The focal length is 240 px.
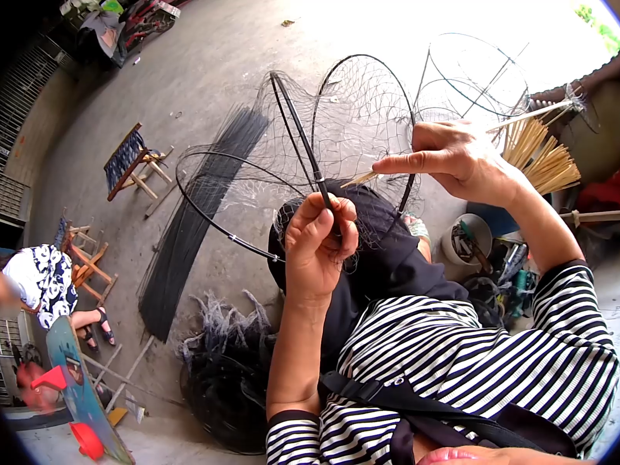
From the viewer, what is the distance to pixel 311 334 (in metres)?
0.290

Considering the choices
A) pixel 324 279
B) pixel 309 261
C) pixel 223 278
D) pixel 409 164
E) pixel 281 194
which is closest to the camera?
pixel 409 164

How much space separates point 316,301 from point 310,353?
0.083m

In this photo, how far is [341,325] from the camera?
0.433 m

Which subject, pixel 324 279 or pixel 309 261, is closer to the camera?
pixel 309 261

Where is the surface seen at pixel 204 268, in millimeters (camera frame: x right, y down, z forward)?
(-422, 143, 887)

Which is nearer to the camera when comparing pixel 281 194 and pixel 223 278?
pixel 281 194

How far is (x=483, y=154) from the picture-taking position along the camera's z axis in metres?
0.165

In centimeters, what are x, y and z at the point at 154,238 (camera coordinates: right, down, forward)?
(-75.2, 2.7, 97.8)

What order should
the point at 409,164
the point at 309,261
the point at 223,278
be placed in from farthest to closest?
1. the point at 223,278
2. the point at 309,261
3. the point at 409,164

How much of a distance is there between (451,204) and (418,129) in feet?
2.288

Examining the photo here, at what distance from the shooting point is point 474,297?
0.653 m

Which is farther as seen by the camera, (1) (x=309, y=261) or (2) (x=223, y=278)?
(2) (x=223, y=278)

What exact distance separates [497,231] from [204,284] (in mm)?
1152

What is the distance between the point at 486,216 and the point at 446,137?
73.4 centimetres

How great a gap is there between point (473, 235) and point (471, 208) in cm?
10.8

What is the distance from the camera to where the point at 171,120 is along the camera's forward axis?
114.8 cm

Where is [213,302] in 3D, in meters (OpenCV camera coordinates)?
(-0.366, 0.263, 0.823)

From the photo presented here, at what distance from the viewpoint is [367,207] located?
1.313ft

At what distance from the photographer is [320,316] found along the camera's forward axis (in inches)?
11.44

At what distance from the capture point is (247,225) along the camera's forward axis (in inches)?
35.08

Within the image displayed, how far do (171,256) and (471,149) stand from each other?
1.052m

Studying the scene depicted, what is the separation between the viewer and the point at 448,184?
196mm
